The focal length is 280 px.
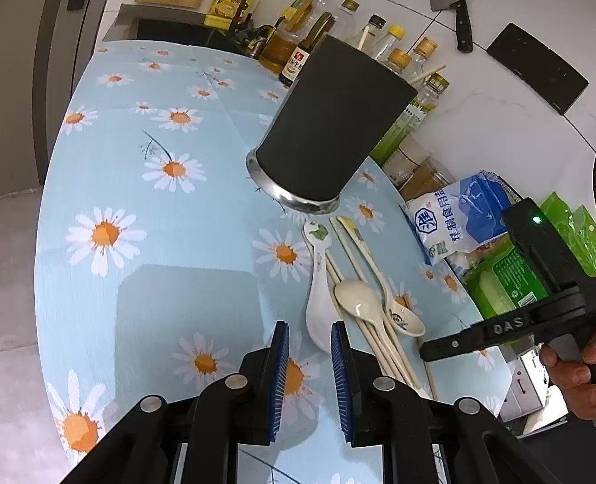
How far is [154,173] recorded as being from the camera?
22.7cm

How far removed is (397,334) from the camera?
24.0cm

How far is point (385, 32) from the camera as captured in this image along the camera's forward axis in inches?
17.77

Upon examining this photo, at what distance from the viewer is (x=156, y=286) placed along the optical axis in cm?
16.7

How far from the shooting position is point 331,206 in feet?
1.026

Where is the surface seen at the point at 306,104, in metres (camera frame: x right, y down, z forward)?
(0.006, -0.123, 0.228)

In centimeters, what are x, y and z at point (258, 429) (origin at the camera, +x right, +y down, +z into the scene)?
(-1.1, 5.0, 6.2)

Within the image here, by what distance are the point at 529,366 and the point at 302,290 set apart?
1.897 metres

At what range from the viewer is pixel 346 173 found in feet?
0.918

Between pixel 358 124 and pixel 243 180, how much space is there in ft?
0.415

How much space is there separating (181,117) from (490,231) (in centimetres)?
44.0

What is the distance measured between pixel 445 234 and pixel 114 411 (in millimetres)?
421

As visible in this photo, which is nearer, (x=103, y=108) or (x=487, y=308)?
(x=103, y=108)

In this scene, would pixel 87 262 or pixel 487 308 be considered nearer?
pixel 87 262

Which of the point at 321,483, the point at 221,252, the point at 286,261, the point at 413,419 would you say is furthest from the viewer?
the point at 286,261

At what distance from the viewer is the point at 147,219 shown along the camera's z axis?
0.195 m

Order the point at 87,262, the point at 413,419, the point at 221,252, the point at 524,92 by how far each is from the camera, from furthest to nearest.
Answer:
the point at 524,92 > the point at 221,252 > the point at 87,262 > the point at 413,419

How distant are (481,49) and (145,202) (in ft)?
1.824

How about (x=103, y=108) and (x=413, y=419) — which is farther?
(x=103, y=108)

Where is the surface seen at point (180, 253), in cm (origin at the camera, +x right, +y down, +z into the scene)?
(-8.6, 0.7, 19.2)

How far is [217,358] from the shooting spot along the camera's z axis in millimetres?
157

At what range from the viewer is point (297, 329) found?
19.8 centimetres

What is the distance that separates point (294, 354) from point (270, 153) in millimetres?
191
